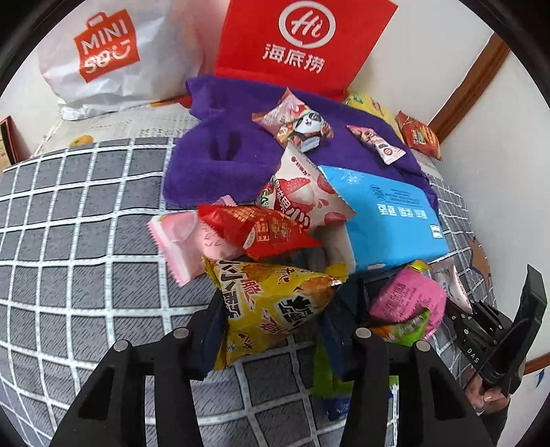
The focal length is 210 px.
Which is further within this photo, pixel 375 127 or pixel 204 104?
pixel 375 127

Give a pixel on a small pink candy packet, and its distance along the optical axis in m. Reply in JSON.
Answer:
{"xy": [378, 144], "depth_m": 0.269}

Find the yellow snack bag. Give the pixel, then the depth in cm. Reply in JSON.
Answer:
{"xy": [272, 306], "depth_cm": 9.0}

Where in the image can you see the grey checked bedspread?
(86, 241)

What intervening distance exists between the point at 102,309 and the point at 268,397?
0.129 m

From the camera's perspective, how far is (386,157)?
0.258 m

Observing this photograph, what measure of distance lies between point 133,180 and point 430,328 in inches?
10.89

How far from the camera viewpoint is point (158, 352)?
0.061 metres

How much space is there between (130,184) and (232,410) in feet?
0.635

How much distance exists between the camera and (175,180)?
14.9 centimetres

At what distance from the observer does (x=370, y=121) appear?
1.075 feet

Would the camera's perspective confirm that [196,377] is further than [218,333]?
No

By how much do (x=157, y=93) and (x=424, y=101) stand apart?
68.4cm

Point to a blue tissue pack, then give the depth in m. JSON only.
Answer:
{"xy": [388, 217], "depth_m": 0.146}

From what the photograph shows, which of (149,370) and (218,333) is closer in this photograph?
(149,370)

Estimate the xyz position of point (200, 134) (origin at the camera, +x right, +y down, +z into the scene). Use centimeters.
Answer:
(-5.9, -8.7, 15.5)

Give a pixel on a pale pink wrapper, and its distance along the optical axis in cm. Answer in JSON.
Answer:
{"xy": [179, 241], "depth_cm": 12.6}

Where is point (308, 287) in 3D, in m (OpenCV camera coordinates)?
(0.015, 0.020, 0.086)

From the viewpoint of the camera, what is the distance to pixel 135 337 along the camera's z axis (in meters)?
0.108

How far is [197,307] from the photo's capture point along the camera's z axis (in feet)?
0.436

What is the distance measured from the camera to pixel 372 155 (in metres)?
0.298

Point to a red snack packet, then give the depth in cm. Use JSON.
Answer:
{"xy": [261, 230], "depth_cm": 10.5}

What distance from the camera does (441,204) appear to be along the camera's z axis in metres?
0.325
